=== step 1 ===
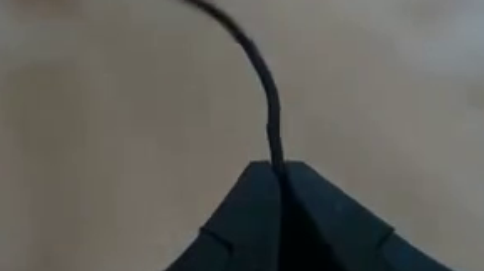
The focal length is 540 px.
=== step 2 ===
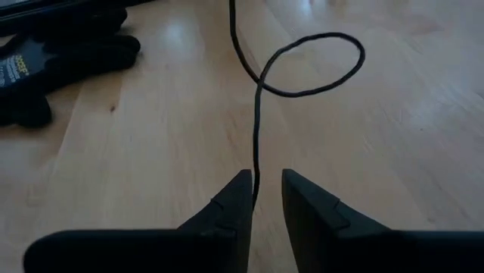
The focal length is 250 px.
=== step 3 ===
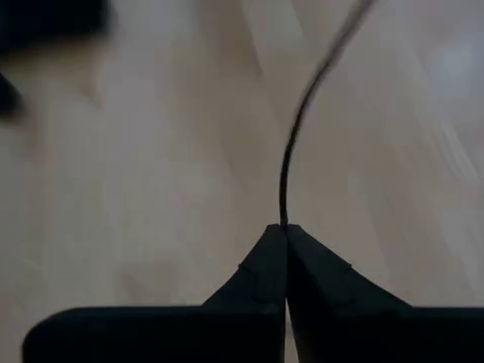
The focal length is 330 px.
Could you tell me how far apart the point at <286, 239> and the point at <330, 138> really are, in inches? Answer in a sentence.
A string stretched from the point at <286, 239> to the point at <330, 138> would measure 6.4 in.
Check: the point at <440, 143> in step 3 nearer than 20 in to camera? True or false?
True.
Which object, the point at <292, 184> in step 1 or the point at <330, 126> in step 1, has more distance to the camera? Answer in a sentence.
Depth comparison of the point at <292, 184> in step 1 and the point at <330, 126> in step 1: the farther is the point at <330, 126> in step 1.
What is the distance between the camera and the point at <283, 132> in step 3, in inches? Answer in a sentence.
The camera sees the point at <283, 132> in step 3 at a depth of 9.5 in.
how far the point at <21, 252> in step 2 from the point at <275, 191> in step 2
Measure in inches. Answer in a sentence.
As the crow flies, the point at <21, 252> in step 2 to the point at <275, 191> in step 2 is 5.8 in.
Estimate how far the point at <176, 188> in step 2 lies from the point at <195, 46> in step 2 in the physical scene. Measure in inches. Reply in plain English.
Straight-line distance, the point at <195, 46> in step 2 to the point at <176, 188> in step 2: 6.6 in.
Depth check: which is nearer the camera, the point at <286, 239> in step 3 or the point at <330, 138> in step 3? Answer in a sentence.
Between the point at <286, 239> in step 3 and the point at <330, 138> in step 3, the one more in the foreground is the point at <286, 239> in step 3.
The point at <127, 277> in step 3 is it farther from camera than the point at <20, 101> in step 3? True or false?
False.
